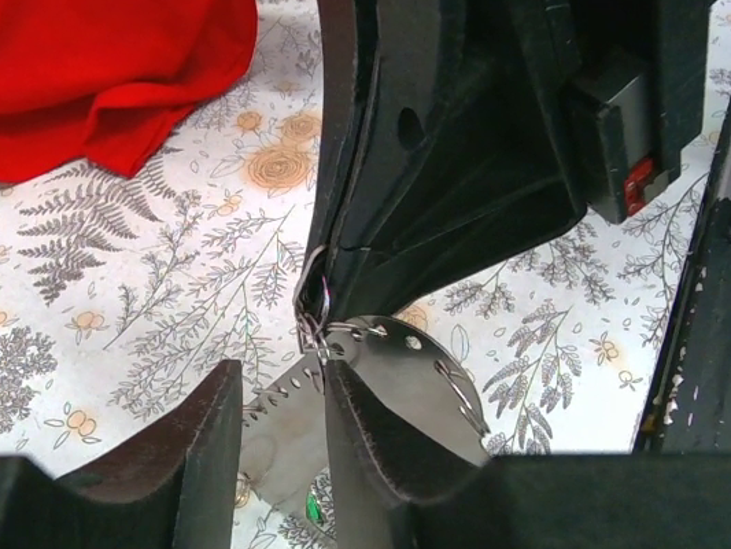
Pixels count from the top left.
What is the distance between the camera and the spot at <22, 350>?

about 0.298m

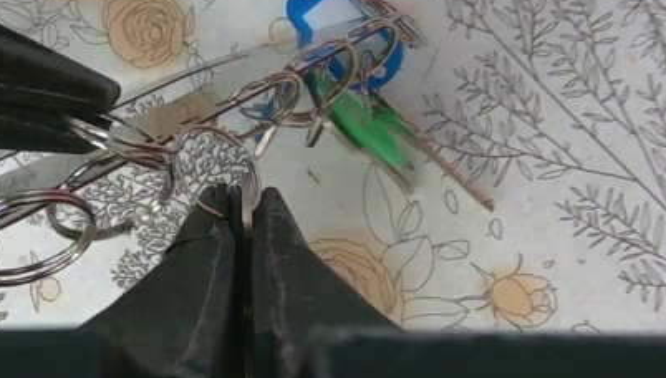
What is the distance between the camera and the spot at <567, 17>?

about 0.228m

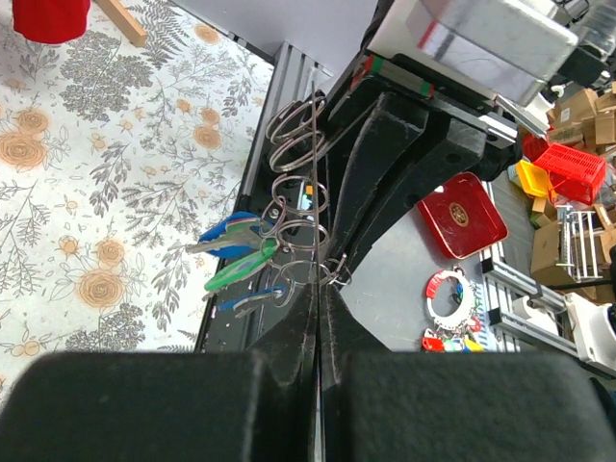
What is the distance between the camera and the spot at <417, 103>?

about 0.167m

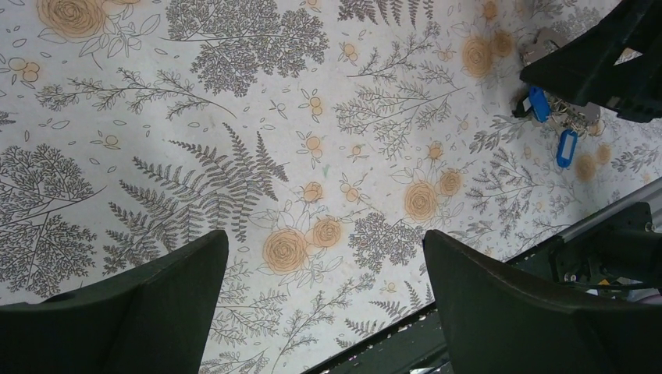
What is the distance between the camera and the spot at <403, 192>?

about 0.338m

